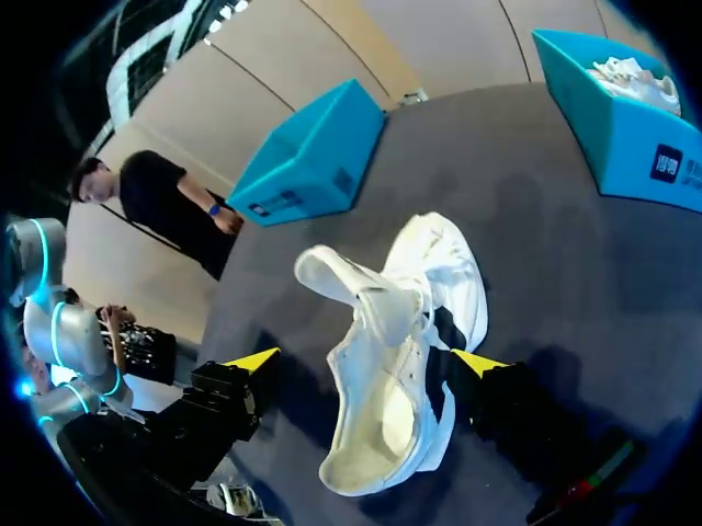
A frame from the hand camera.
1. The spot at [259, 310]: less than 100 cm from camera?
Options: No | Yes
Yes
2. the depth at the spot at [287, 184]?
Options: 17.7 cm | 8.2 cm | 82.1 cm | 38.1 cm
38.1 cm
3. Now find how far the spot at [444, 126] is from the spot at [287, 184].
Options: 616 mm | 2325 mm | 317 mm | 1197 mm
317 mm
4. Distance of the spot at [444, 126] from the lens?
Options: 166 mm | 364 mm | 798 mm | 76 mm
364 mm
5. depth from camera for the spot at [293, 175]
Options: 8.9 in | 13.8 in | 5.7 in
13.8 in
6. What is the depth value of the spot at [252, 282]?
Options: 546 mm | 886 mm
546 mm
